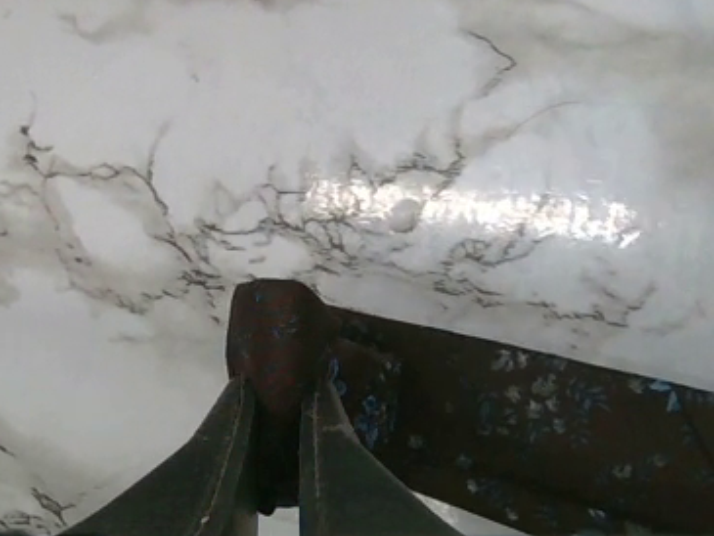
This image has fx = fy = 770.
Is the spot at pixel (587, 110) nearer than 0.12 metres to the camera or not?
No.
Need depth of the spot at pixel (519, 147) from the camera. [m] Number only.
0.194
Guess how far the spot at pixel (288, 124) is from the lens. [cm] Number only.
21.6
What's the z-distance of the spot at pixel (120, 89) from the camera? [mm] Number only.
237
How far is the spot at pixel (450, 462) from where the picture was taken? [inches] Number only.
7.3
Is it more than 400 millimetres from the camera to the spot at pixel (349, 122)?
No.
